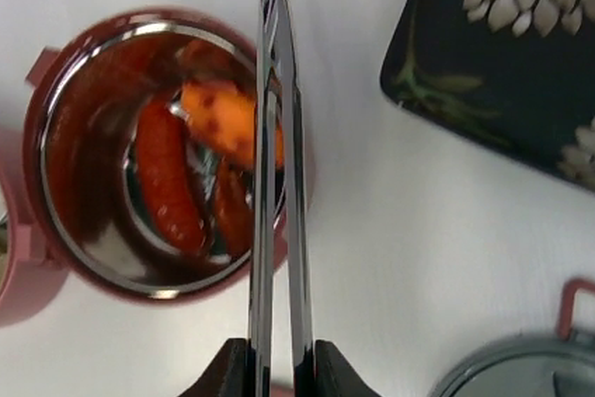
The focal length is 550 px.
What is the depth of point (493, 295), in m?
0.336
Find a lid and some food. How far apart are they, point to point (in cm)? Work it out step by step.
Lid: at (529, 392), depth ≈ 32.7 cm
Food: at (167, 198), depth ≈ 33.4 cm
Offset in the image plane ≈ 24.7 cm
Depth offset = 33.4 - 32.7 = 0.7 cm
Distance = √(offset in the image plane² + depth offset²) = √(24.7² + 0.7²) = 24.7 cm
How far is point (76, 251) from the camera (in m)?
0.285
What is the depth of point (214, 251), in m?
0.353
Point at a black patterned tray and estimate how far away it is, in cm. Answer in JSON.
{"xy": [577, 62], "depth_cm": 30.7}
